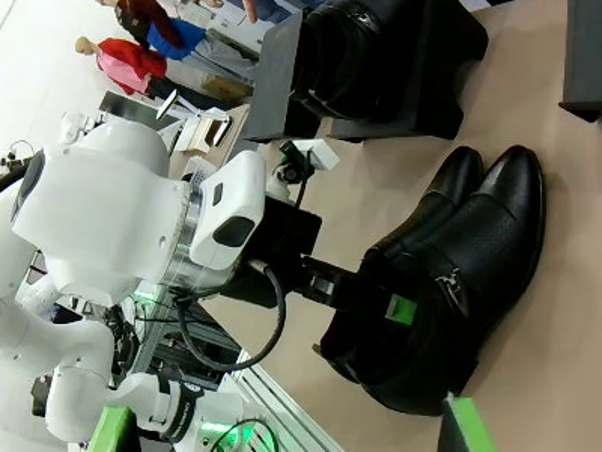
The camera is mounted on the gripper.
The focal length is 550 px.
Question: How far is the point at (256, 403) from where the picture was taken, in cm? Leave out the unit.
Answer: 100.7

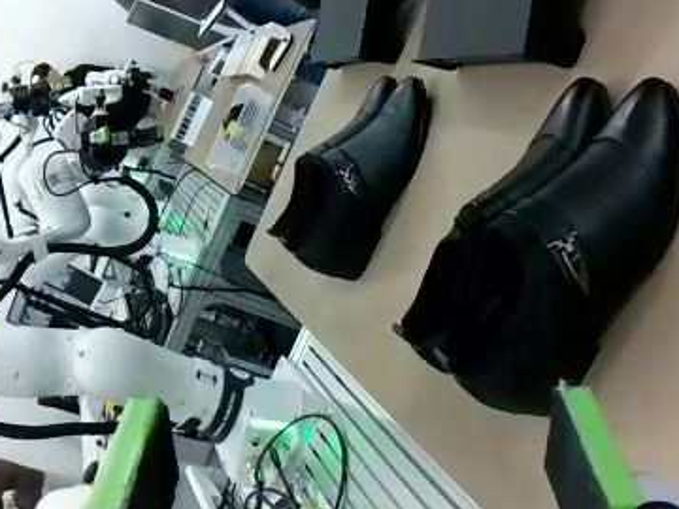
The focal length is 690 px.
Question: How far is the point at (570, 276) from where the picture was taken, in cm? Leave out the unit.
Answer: 44.4

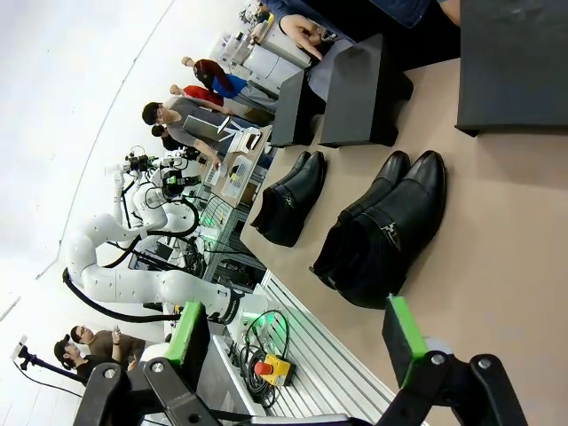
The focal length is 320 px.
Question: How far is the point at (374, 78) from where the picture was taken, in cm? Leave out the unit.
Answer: 53.7

